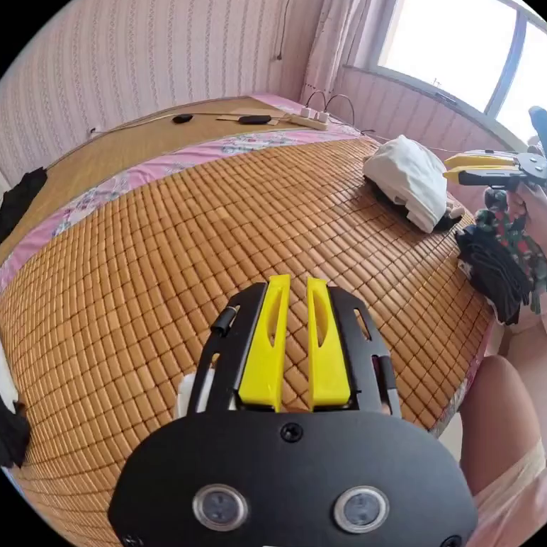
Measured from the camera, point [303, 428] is 0.046 metres away.
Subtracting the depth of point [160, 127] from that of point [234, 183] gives -0.289 metres.
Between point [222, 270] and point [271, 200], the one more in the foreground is point [222, 270].
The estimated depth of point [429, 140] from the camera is 0.839 metres.
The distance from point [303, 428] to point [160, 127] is 1.249 metres.
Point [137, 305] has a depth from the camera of 0.314 metres.
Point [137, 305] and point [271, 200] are 0.366 metres apart.
